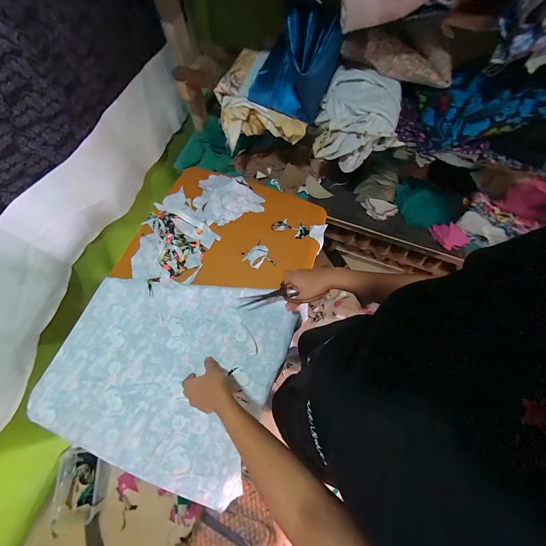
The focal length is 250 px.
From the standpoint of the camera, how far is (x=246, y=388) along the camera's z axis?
0.526m

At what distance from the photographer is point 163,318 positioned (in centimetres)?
59.0

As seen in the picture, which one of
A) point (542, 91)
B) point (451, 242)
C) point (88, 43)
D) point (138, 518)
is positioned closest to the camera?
point (542, 91)

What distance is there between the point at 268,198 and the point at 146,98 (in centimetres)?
50.6

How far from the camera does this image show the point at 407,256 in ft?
3.284

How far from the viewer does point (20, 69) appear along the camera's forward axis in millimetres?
465

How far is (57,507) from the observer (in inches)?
37.66

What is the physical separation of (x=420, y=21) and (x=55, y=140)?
0.798 meters

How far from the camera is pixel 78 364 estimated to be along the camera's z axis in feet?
1.829

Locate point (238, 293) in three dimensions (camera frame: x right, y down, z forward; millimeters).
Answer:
(-84, 52, 602)

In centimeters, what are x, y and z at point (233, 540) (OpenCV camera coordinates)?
(-12.7, 85.1, 78.1)

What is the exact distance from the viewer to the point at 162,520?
1.005m

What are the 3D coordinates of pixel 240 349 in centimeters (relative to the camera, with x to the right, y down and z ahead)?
(-7.3, 17.3, 55.8)

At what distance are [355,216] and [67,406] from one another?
3.028 ft

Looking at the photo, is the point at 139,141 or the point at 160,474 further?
the point at 139,141

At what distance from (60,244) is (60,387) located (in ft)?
1.246

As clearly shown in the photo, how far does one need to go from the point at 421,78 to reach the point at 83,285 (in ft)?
3.631

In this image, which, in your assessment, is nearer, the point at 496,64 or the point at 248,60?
the point at 496,64

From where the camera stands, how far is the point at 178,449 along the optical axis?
0.491 metres

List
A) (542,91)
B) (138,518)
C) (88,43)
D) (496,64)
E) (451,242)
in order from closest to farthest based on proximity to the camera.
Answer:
(496,64) → (542,91) → (88,43) → (451,242) → (138,518)

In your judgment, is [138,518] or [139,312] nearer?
[139,312]

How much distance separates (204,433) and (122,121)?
2.818 feet

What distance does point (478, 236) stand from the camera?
782 millimetres
